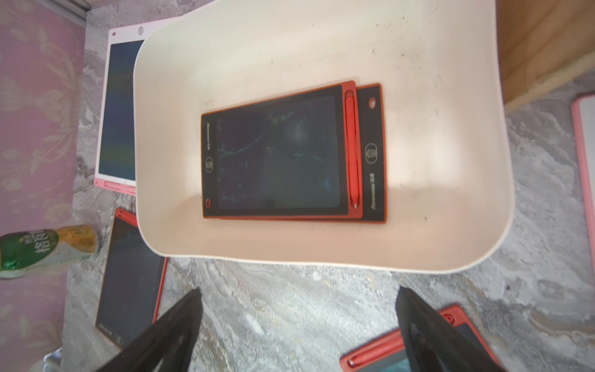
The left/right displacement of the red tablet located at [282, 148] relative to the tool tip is two centimetres left.
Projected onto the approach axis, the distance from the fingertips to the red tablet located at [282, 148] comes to nineteen centimetres.
